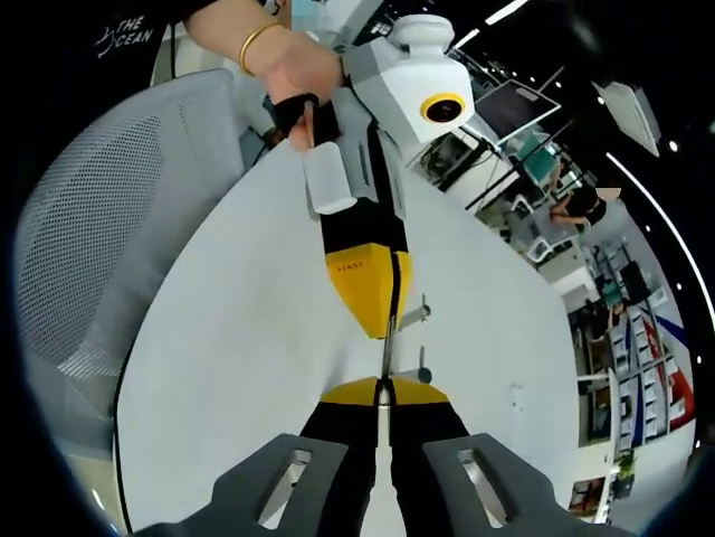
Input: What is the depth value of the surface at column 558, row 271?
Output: 2718 mm
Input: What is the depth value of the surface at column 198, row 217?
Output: 254 mm
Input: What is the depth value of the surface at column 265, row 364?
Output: 201 mm
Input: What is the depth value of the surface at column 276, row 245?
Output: 268 mm
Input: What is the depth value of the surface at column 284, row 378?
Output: 204 mm
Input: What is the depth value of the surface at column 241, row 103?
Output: 557 mm
